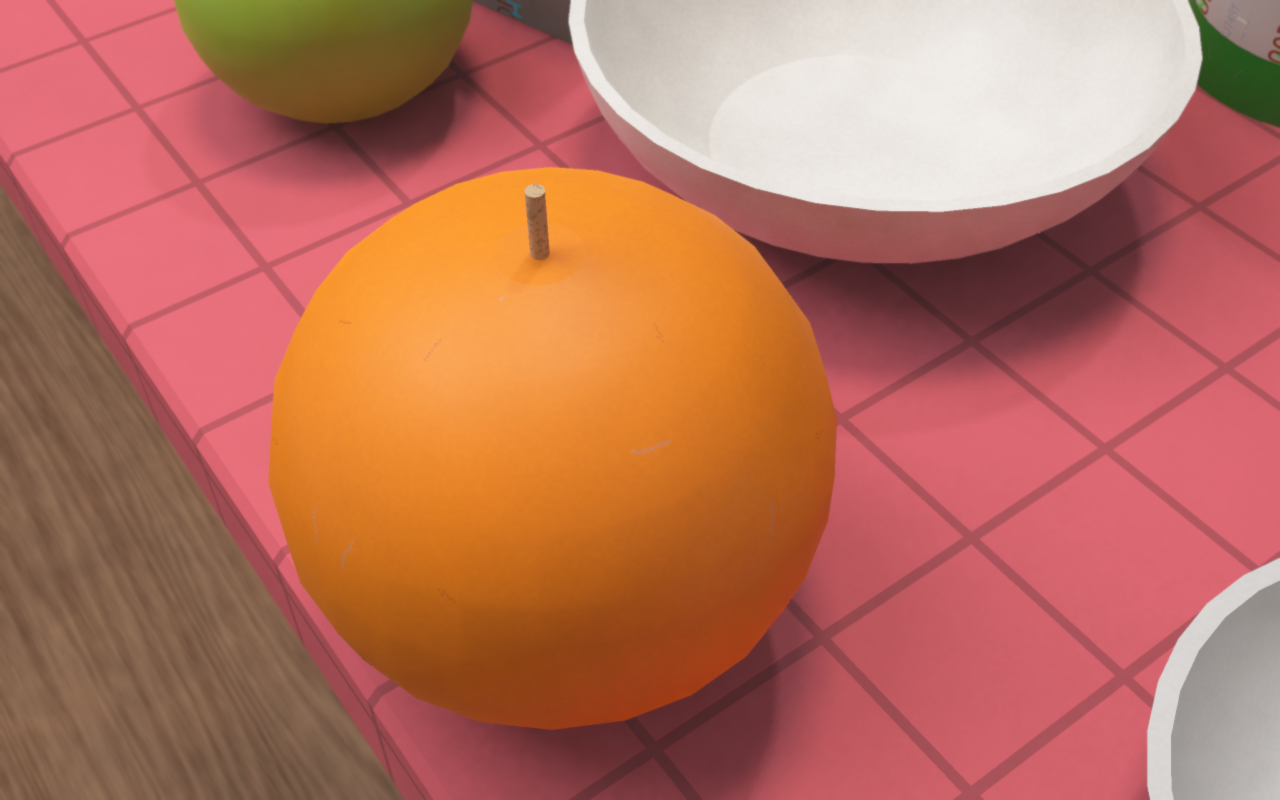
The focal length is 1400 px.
Prompt: Distance of the bowl near [889, 111] from the lens? In cm, please. Tell me briefly.
Response: Roughly 31.3 centimeters.

Prompt: distance from camera to the spot at pixel [851, 127]? In cm, please. Tell me briefly.
Response: Estimated at 31.0 centimeters.

Prompt: I wonder if the spot at pixel [506, 640] is further away from the camera than the spot at pixel [923, 116].
Response: no

Prompt: camera to the spot at pixel [958, 498] distance pls
In cm, please. Tell me briefly.
Response: Depth: 24.5 centimeters.

